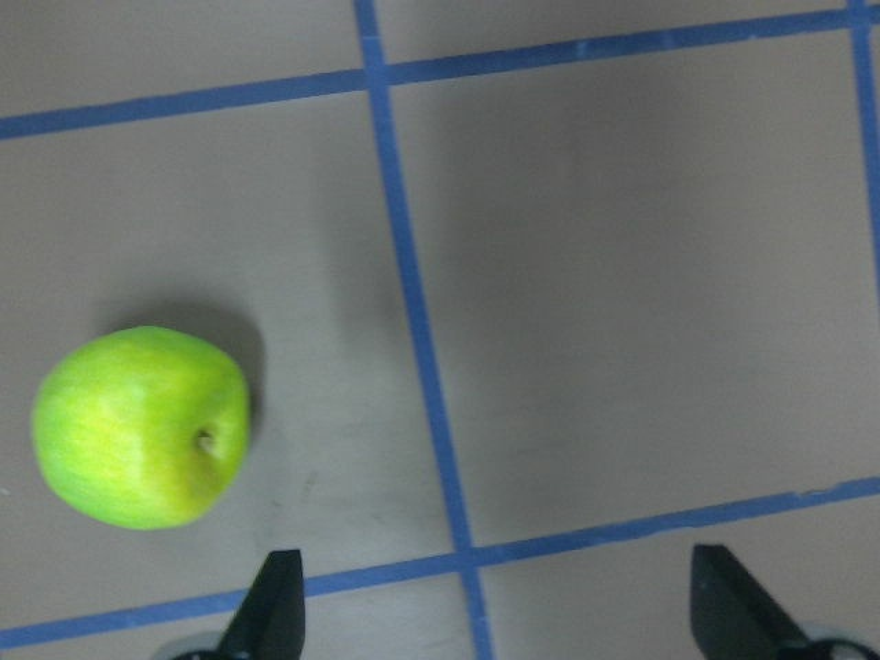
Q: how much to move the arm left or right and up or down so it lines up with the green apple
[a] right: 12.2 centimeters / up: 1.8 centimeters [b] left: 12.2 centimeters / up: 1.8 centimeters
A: b
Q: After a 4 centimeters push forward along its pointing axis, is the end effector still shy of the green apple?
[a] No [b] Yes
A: b
